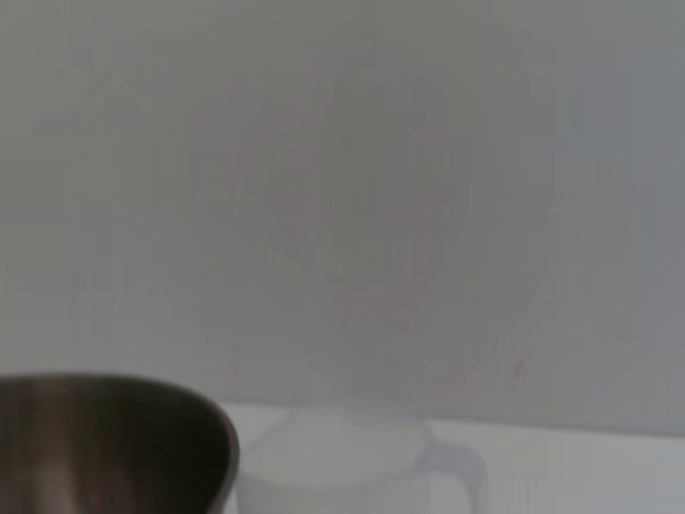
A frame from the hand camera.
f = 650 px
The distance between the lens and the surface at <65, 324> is five hundred three millimetres.
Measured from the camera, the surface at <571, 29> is three hundred forty-nine millimetres away.
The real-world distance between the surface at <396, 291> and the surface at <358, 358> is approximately fifty-seven millimetres.
